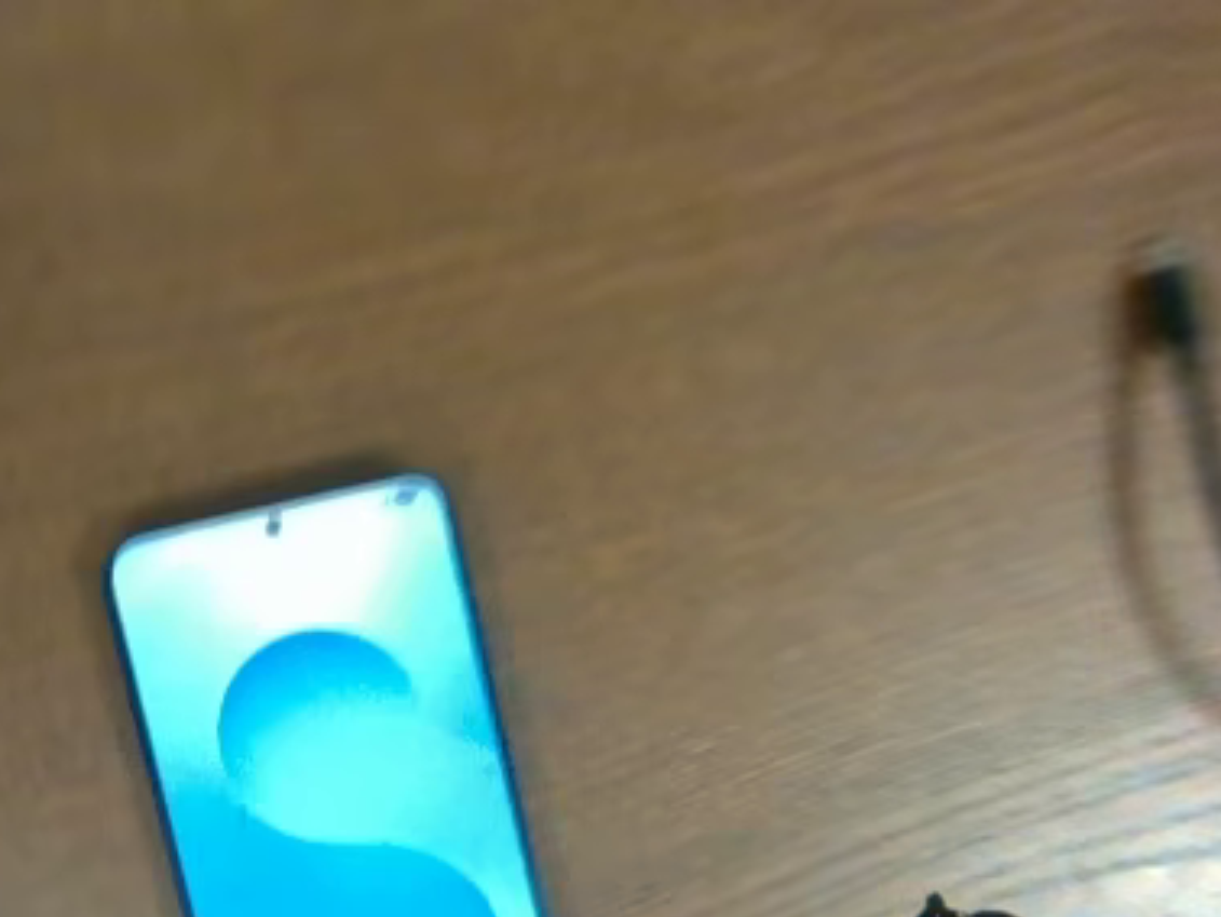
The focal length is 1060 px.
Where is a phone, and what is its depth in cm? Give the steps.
Position in the image: (322, 740)
Opposite edges: (181, 891), (518, 810)
Span in the image = sqrt((518 - 181)**2 + (891 - 810)**2) = 347 px
True span ~ 7.4 cm
Depth = focal length * true span / span in the image = 1060 * 7.4 / 347 = 22.6 cm
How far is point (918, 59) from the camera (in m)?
0.236
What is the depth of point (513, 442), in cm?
23.3
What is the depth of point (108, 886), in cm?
23.1
